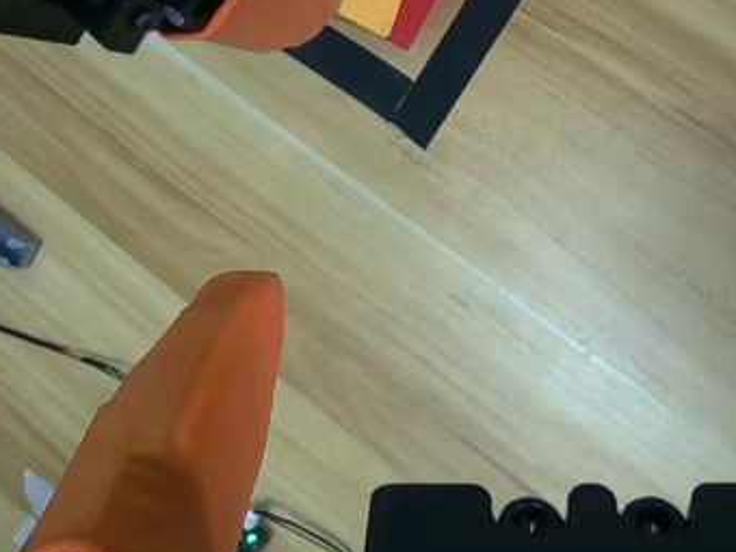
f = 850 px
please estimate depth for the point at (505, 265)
33.8 centimetres
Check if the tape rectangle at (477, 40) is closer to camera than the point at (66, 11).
No
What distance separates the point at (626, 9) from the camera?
31.1 centimetres
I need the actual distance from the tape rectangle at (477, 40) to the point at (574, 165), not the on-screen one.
6.5 centimetres
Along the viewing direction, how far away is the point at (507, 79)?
33.2 centimetres
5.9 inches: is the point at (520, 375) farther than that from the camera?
Yes
